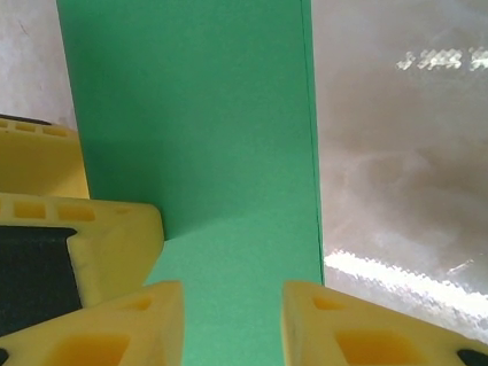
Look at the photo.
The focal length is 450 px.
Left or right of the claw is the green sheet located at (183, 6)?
Left.
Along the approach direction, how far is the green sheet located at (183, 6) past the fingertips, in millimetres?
52 millimetres.
